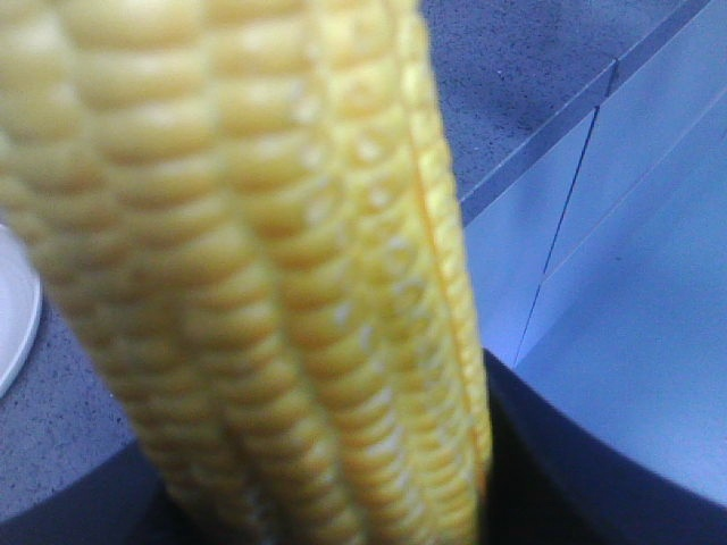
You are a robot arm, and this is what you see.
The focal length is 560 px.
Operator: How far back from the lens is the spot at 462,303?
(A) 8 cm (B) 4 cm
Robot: A
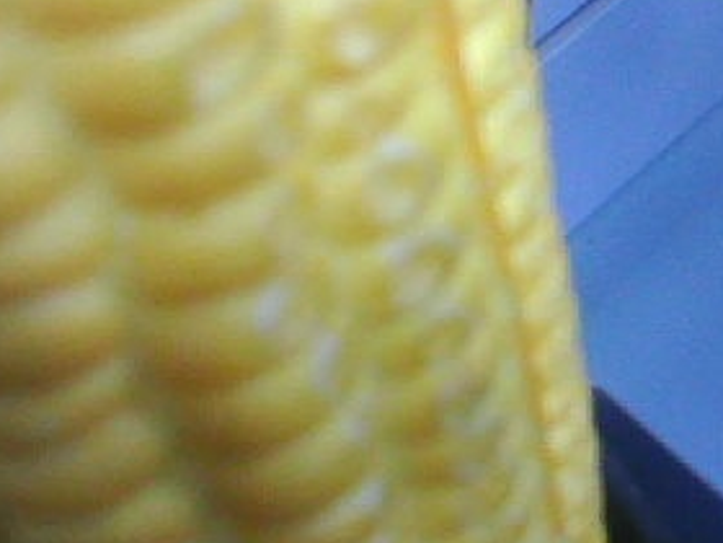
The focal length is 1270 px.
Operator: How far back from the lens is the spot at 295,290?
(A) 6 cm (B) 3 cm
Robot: A
